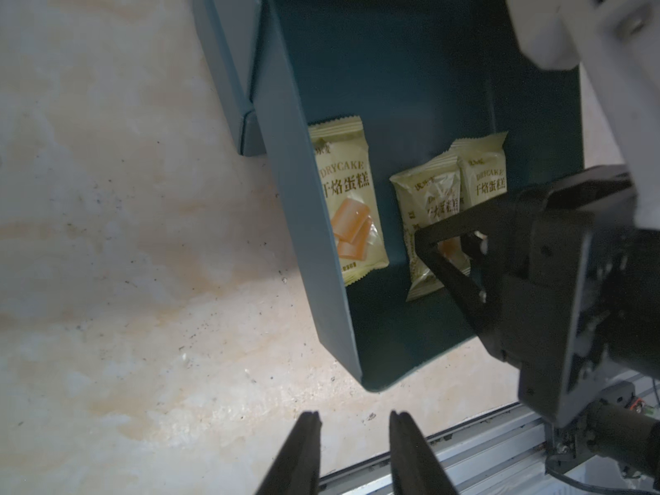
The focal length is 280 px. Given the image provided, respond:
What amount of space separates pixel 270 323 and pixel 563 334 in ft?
0.62

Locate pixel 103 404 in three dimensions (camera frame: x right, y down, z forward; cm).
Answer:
(-14.7, 9.5, 18.4)

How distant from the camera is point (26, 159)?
17.8 centimetres

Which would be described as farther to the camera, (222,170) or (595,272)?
(222,170)

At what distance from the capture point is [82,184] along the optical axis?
0.613 ft

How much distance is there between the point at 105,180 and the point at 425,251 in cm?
20.9

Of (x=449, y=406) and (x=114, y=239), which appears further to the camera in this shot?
(x=449, y=406)

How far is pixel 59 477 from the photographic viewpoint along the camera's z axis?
0.570ft

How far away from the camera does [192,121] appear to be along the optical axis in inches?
8.33

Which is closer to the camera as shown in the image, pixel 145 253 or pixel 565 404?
pixel 565 404

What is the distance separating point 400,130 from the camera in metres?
0.17

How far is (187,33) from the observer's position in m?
0.21

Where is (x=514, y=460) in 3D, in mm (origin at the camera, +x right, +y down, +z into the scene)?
(219, 237, 311)

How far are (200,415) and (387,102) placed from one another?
23.7cm

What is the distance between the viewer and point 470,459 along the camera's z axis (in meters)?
0.29

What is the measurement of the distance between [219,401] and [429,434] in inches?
8.10

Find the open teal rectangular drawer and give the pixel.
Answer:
[313, 239]

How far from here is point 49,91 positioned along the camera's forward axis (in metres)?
0.18
